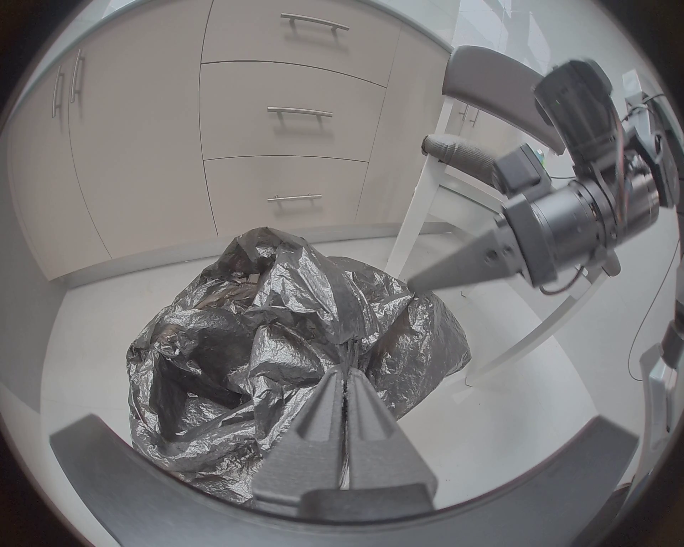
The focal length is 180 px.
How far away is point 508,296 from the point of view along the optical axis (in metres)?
0.73

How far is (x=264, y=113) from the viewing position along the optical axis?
314mm

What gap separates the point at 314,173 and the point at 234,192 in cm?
22.2

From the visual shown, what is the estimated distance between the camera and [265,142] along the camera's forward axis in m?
0.36

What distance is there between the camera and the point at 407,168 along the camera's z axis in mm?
578

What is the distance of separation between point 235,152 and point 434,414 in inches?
30.39

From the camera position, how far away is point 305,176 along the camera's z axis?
46.8cm

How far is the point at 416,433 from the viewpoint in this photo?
0.30 metres

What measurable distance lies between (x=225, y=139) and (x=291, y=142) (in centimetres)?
15.8

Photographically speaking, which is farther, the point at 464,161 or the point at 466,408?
the point at 466,408

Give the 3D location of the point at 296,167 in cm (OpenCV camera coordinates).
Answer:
(-12.1, -28.2, 44.1)

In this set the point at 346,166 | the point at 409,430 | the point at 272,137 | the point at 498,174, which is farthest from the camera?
the point at 346,166

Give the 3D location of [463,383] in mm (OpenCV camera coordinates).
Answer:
(330, 297, 399)

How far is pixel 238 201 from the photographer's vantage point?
17.13 inches

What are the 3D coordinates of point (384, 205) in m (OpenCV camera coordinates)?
(0.161, -0.258, 0.658)

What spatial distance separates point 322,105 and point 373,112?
14.5 centimetres

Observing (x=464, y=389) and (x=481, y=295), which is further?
(x=481, y=295)

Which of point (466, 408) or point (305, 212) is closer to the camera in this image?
point (466, 408)

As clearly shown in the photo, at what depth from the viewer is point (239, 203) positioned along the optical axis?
1.439 ft

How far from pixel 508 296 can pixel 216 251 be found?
1.31m

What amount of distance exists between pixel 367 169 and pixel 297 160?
0.730 ft

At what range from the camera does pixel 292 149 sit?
40.3 centimetres

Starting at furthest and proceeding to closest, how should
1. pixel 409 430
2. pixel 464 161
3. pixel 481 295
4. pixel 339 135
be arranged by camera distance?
pixel 481 295 → pixel 339 135 → pixel 409 430 → pixel 464 161
